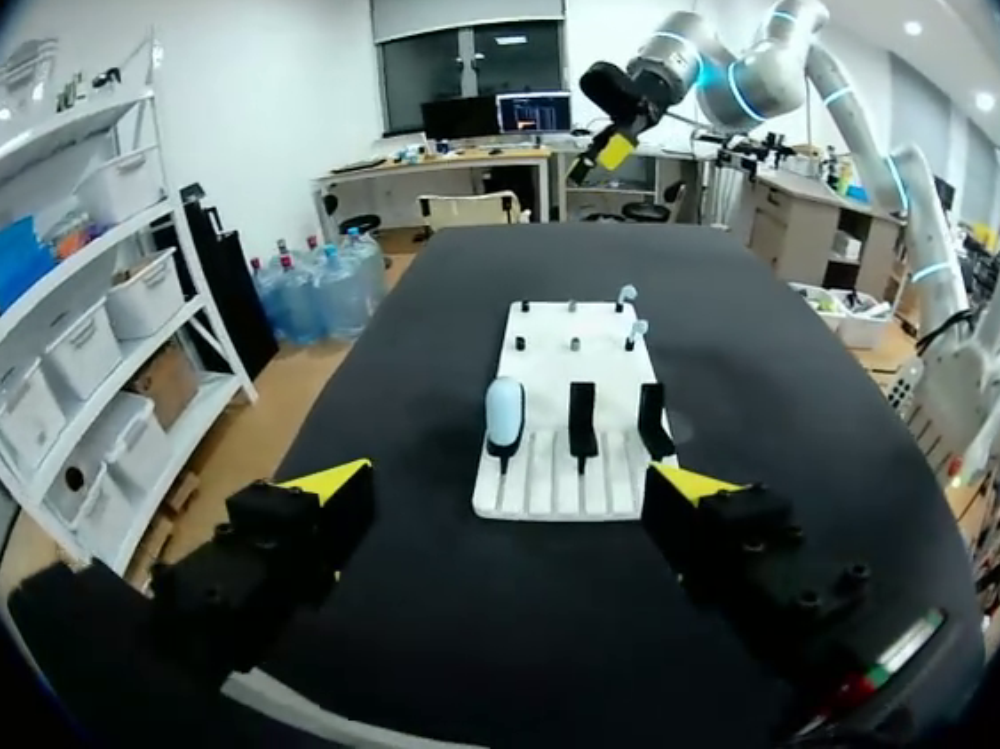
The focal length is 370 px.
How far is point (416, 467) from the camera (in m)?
0.288
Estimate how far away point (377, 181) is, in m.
2.901
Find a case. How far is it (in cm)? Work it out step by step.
Position in the image: (507, 412)
Endpoints: (505, 377), (505, 458)
Apparent size = 458 − 377 = 81 px
Actual size ≈ 6.0 cm
Depth = focal length × actual size / apparent size = 370 × 6.0 / 81 = 27.4 cm
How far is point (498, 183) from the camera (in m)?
2.510
